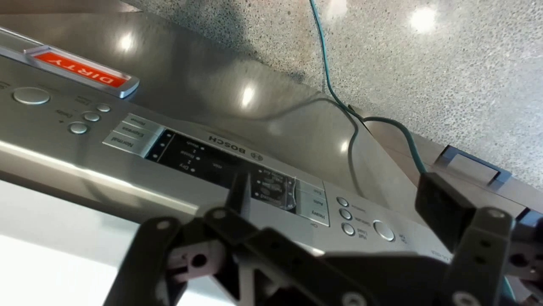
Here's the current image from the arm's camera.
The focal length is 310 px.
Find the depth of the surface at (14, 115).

191 millimeters

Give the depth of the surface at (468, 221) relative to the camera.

120 millimeters

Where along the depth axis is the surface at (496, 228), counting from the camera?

107 millimeters

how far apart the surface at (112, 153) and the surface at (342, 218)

181 millimeters

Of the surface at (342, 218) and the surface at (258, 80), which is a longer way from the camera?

the surface at (258, 80)

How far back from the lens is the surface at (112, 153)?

202 millimeters

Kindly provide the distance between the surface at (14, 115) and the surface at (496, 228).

255 millimeters

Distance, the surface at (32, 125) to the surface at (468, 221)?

239 millimeters

